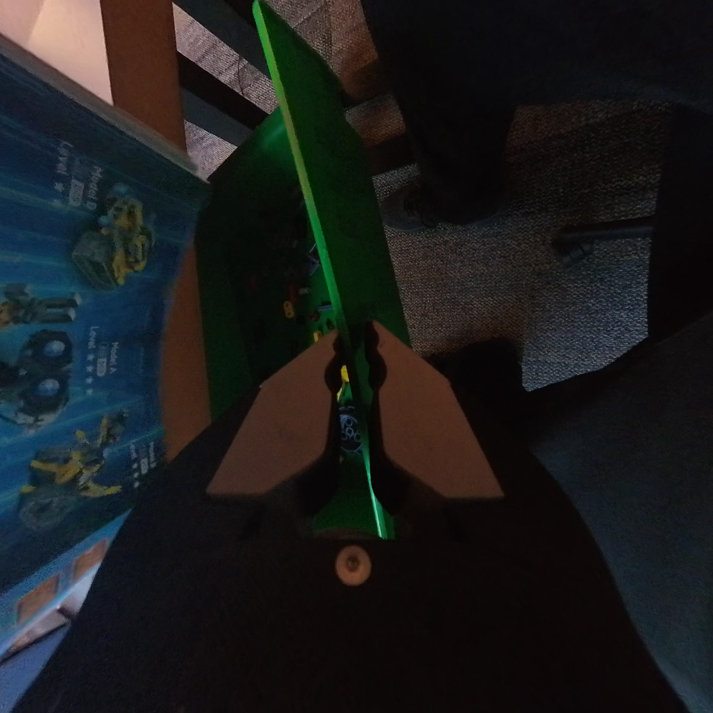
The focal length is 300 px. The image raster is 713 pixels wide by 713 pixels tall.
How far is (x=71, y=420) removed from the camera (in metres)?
0.106

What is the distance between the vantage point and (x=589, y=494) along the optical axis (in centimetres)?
17.7

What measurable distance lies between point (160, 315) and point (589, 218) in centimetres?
72.3

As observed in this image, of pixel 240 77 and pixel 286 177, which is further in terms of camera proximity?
pixel 240 77

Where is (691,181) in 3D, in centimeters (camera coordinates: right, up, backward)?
(23.2, 12.1, -20.7)

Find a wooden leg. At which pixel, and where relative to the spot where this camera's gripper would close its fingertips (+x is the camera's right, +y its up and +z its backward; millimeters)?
(142, 69), offset (-101, 121, 11)

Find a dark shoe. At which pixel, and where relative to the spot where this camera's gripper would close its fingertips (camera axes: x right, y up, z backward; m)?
(405, 210), offset (0.114, 0.325, -0.546)

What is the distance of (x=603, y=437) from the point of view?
0.182m

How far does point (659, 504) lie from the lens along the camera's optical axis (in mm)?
148

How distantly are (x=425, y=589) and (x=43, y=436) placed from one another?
0.126 metres

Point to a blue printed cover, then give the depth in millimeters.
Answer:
(77, 308), 99 millimeters

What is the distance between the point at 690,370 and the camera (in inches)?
6.11

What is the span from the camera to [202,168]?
3.885ft

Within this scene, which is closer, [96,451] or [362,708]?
[362,708]

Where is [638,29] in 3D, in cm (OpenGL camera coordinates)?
(12.6, 14.6, -13.3)

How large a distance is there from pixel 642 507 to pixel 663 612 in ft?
0.145

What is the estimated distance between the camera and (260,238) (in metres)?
0.242

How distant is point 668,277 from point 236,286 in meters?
0.337

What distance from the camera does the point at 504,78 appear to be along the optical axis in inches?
10.11

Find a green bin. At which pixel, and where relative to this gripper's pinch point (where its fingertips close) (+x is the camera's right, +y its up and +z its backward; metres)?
(308, 185), offset (-0.019, 0.055, 0.030)

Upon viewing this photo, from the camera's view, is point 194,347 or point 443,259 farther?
point 443,259
